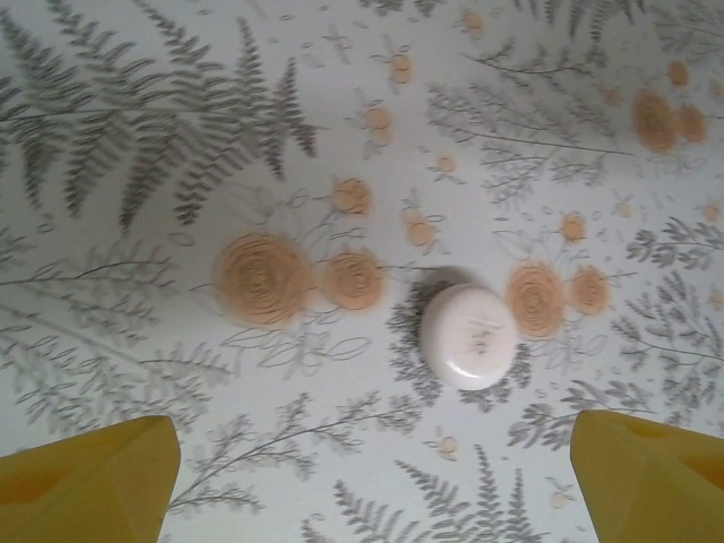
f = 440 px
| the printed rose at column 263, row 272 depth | 188 mm. |
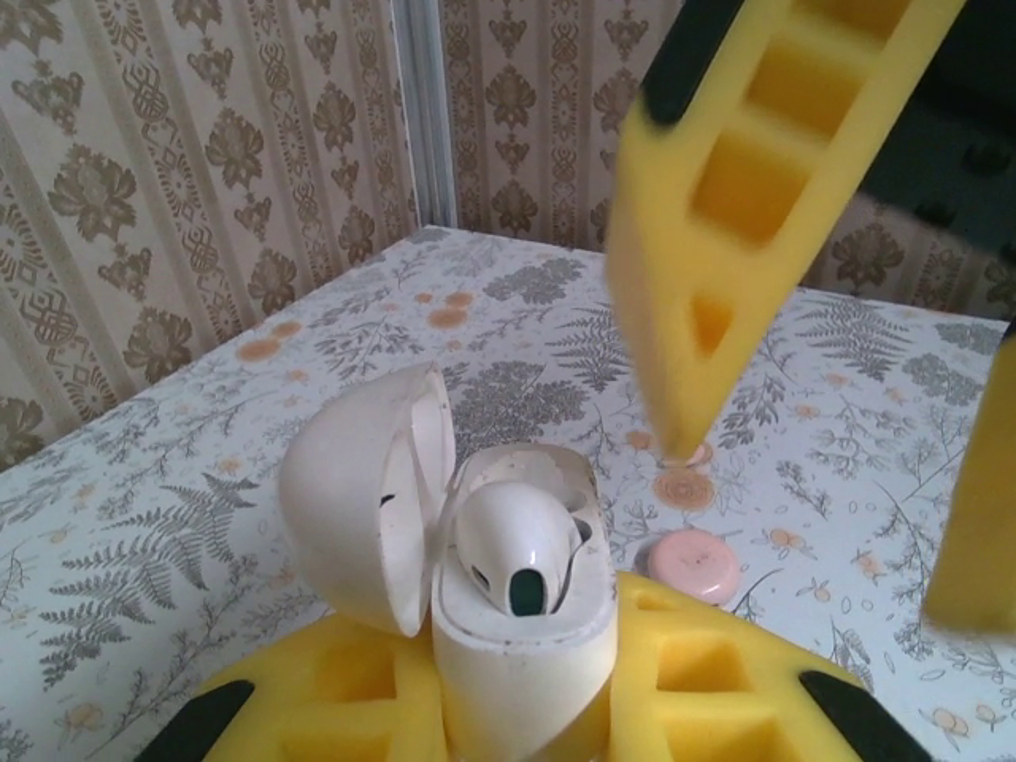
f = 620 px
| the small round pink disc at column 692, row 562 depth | 336 mm. |
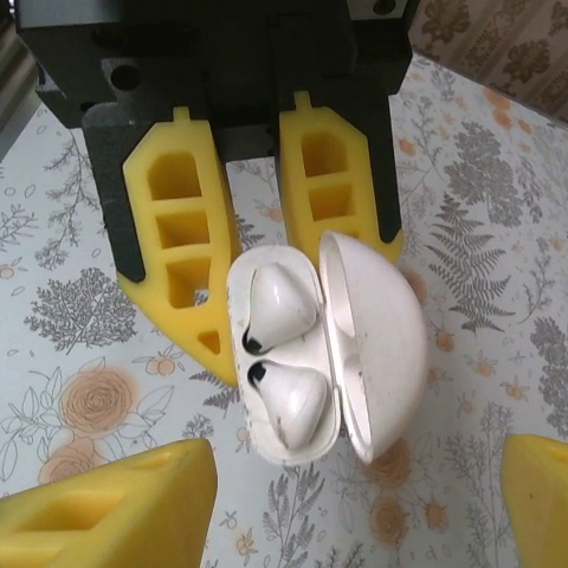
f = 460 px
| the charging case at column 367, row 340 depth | 86 mm. |
